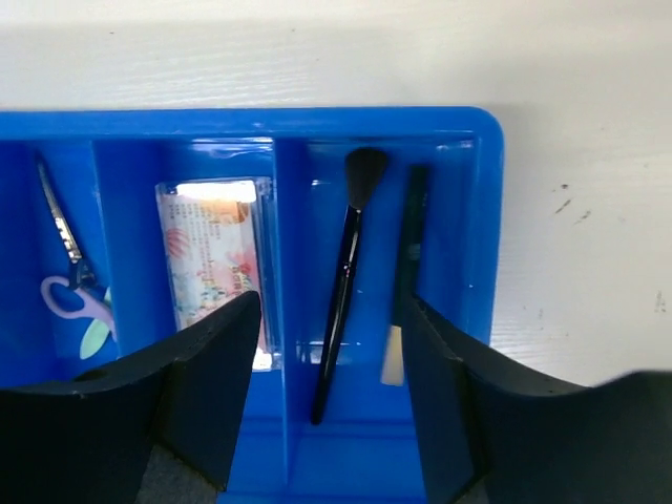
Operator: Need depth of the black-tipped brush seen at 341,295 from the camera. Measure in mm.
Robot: Close to 245mm.
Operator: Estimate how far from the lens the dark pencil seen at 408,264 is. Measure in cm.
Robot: Somewhere near 23.8cm.
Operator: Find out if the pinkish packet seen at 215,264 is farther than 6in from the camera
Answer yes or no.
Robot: yes
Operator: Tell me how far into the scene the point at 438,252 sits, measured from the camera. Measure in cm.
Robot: 23.6cm or so.
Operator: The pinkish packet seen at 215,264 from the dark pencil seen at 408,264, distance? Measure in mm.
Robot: Around 111mm, point to point.
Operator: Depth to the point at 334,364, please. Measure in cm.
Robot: The depth is 25.6cm.
